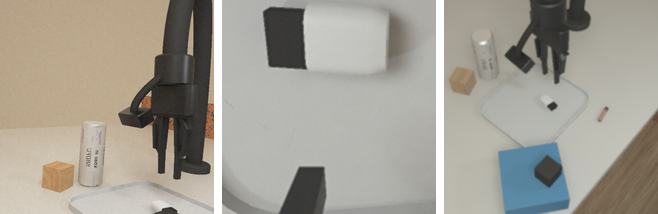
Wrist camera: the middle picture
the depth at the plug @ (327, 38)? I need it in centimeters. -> 14.3
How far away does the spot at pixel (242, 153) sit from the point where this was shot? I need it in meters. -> 0.194
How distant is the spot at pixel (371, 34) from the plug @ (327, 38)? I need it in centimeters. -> 1.5
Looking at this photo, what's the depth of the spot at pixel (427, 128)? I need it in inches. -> 6.6
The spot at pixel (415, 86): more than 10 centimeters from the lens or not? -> Yes.
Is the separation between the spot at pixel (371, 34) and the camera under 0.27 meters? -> Yes.
